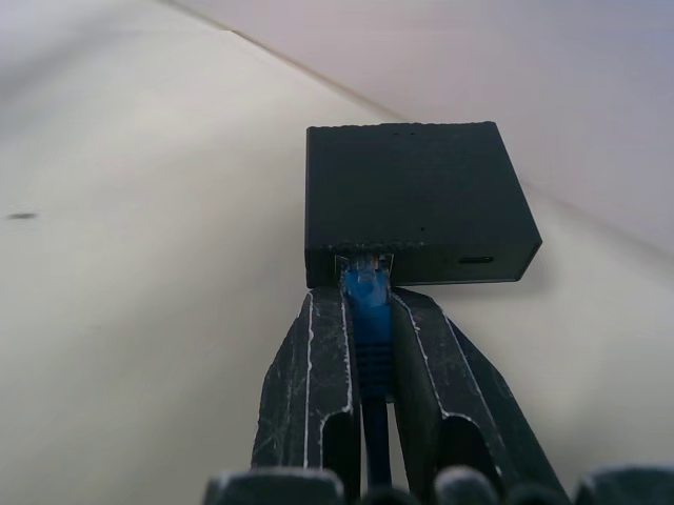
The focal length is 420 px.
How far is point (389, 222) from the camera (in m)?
0.10
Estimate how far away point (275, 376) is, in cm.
6.6
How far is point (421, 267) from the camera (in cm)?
9.9
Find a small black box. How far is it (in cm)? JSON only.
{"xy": [424, 194], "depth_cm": 10.0}
